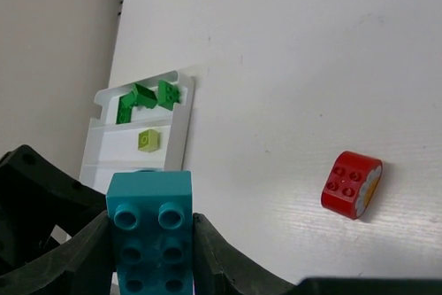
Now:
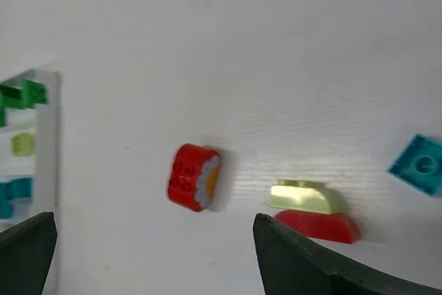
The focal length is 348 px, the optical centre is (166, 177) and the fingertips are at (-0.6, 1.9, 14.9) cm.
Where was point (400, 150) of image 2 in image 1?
out of view
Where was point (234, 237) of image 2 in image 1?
[393, 249]
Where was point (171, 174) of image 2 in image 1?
[329, 178]
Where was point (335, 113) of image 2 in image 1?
out of view
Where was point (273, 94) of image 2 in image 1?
out of view
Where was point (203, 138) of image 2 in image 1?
[361, 148]
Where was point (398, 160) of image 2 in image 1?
out of view
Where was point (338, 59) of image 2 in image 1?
out of view
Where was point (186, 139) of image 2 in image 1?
[341, 147]
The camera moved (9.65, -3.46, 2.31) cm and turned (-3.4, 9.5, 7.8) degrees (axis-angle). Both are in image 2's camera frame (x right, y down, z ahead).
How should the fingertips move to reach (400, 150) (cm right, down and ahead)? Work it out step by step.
Same point in image 1: out of view, so can't triangulate
Estimated depth ≈ 25.3 cm
Right of the camera ≈ 17.2 cm
Down from the camera ≈ -2.0 cm
Offset = (right, down, depth) − fingertips = (17.2, -2.0, 25.3) − (-0.6, 1.9, 14.9) = (17.8, -3.9, 10.4) cm
Between the fingers? no
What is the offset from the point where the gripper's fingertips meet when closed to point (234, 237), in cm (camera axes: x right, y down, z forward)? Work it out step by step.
Same point in image 1: (393, 249)
Lens distortion: small
With the camera's turn undone = (393, 249) rotated by (3.4, -9.5, -7.8) degrees = (322, 198)
Shift in x = 322 − 234 = 88 px
Pixels from centre = 322 − 166 = 156 px
Depth = (focal length × move right − pixels from centre × move ahead) ÷ shift = (348 × 9.65 − 156 × 2.31) ÷ 88 = (3358.2 − 360.36) ÷ 88 = 2997.84 ÷ 88 = 34.1 cm
Right of the camera = (x − centre x) × depth ÷ focal length = (234 − 166) × 34.1 ÷ 348 = 6.7 cm
Down from the camera = (y − centre y) × depth ÷ focal length = (237 − 177) × 34.1 ÷ 348 = 5.9 cm
Offset = (right, down, depth) − fingertips = (6.7, 5.9, 34.1) − (-0.6, 1.9, 14.9) = (7.3, 4.0, 19.2) cm
Between the fingers? no
